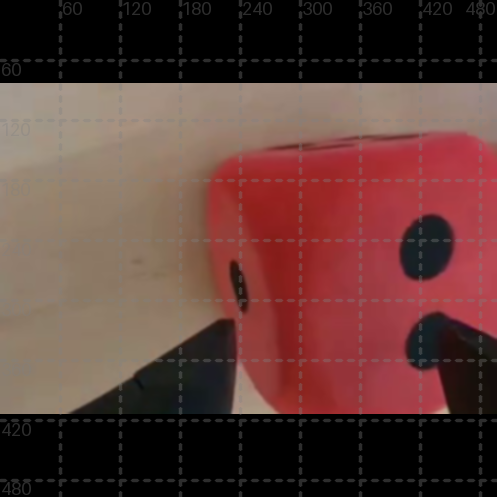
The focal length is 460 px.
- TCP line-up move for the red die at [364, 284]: 1.0 centimetres to the right, 0.6 centimetres up
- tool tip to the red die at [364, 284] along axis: 1.9 centimetres
